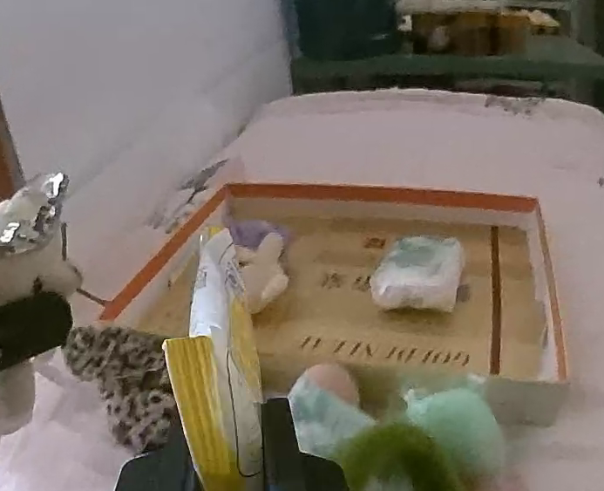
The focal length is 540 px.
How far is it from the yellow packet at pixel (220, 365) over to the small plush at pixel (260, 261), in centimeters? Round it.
27 cm.

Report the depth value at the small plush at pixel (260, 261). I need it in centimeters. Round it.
38 cm.

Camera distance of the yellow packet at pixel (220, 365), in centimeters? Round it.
10 cm.

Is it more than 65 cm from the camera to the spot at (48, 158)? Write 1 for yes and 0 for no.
0

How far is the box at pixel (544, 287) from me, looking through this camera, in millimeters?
361 mm.

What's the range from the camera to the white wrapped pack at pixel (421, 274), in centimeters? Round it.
35 cm.

